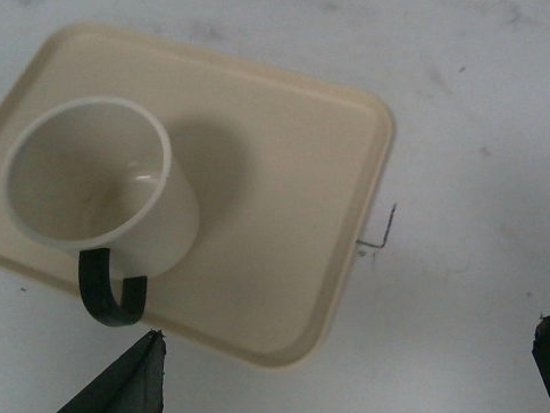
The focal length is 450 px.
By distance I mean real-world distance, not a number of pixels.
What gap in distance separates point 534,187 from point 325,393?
0.217 m

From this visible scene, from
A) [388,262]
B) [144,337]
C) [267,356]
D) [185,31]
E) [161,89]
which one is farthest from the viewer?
[185,31]

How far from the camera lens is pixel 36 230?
0.836 ft

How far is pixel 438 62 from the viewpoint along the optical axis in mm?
386

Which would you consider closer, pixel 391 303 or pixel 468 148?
pixel 391 303

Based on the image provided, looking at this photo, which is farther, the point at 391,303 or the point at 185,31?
the point at 185,31

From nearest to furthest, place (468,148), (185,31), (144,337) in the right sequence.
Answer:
(144,337)
(468,148)
(185,31)

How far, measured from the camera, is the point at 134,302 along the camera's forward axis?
0.907ft

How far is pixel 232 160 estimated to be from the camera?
0.360 metres

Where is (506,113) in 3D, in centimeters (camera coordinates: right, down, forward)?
(18.6, -7.5, 35.9)

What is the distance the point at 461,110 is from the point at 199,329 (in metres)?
0.265

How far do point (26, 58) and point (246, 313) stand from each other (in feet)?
1.026

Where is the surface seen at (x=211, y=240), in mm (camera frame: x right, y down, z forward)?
(-46, 25, 330)

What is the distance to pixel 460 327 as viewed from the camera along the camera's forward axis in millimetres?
296

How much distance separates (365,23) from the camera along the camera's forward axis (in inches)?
16.15

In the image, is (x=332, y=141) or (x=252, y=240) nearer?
(x=252, y=240)

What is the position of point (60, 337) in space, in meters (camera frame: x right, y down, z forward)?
(-0.146, 0.090, 0.310)

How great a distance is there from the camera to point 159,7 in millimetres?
442

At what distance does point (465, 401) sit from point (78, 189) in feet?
0.960

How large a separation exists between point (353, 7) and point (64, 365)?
377 millimetres

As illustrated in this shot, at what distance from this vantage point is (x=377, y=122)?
1.193ft

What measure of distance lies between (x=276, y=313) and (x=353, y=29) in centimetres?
26.2

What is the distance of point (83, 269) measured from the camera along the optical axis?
24.7 centimetres
